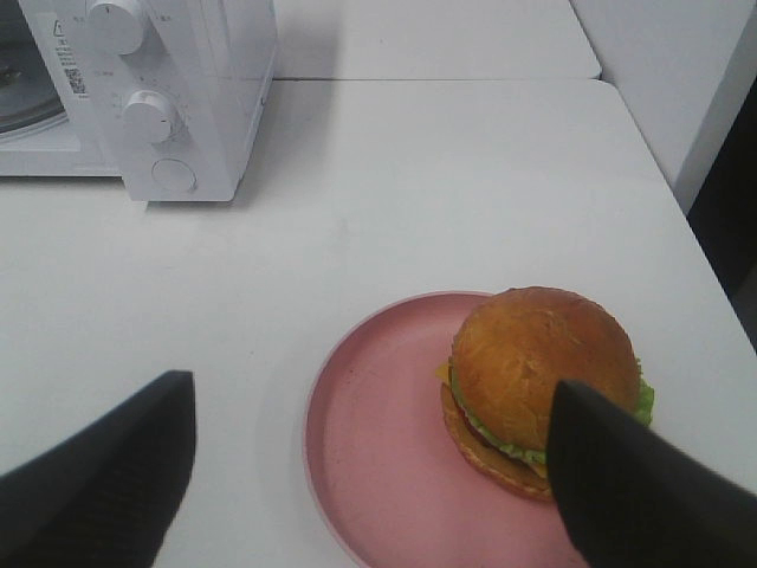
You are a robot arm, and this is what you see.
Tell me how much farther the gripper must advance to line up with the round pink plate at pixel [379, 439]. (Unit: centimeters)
about 20.7 centimeters
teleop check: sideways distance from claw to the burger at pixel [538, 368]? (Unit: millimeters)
right: 84 millimeters
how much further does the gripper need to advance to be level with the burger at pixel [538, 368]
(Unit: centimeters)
about 15.7 centimeters
